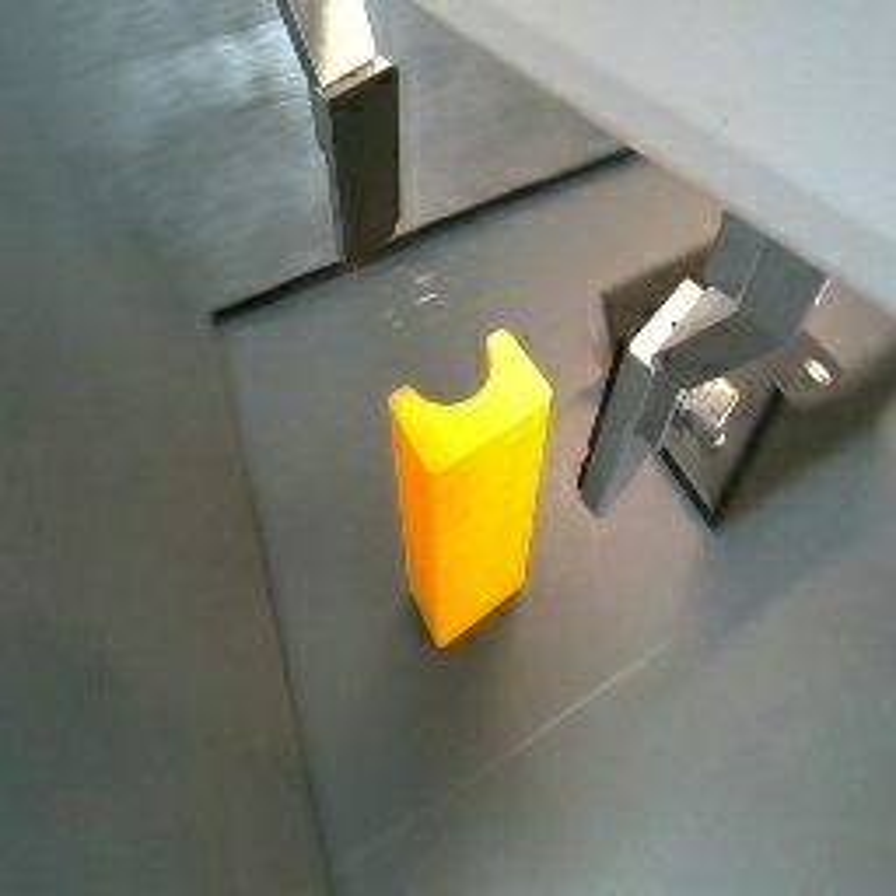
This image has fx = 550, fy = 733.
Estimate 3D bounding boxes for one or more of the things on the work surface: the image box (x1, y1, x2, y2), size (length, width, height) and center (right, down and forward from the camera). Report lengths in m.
- yellow plastic block: [388, 329, 553, 648], [0.050, 0.031, 0.100], [0.008, 0.021, 0.219] m

